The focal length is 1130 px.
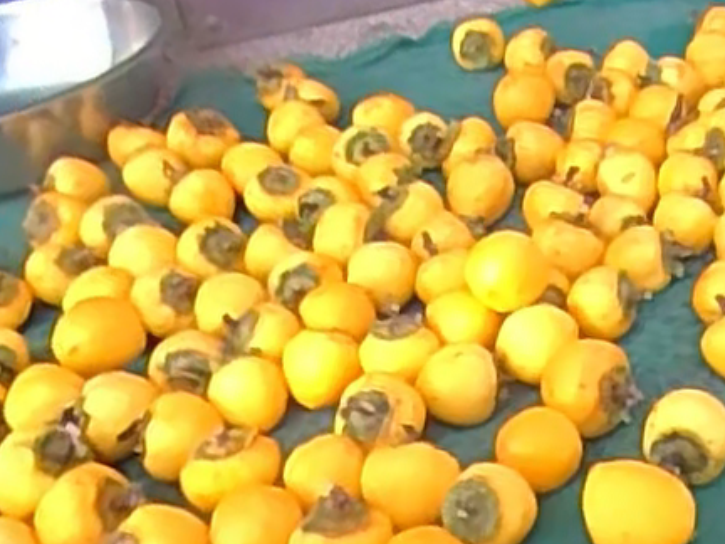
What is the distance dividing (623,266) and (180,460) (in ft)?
1.24

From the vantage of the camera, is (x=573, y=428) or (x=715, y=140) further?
(x=715, y=140)

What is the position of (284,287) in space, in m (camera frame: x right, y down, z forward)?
(-0.062, 0.013, 1.014)

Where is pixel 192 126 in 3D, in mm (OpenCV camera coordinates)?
(-175, -156, 1287)

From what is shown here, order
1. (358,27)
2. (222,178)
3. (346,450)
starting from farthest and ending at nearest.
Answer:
(358,27)
(222,178)
(346,450)

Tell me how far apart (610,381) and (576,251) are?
0.17 m

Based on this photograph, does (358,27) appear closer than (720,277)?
No

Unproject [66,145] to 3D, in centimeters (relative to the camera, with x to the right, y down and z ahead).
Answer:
(-31.2, -13.9, 134.1)

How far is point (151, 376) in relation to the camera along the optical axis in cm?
94.7

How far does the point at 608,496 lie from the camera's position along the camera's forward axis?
716 mm

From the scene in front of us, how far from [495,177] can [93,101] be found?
49.8 cm

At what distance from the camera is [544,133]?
114.4 cm

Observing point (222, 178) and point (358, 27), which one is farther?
point (358, 27)

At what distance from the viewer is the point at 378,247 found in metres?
1.01

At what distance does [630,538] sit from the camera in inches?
27.34

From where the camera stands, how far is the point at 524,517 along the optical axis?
754mm

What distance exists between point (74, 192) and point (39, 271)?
120 mm

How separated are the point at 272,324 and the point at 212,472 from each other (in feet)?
0.55

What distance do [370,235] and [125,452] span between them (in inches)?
11.19

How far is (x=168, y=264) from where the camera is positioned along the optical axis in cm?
109.3

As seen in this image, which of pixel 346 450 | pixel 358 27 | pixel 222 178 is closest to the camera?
pixel 346 450

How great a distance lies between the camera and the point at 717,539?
724 mm

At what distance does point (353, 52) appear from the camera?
1.50 meters
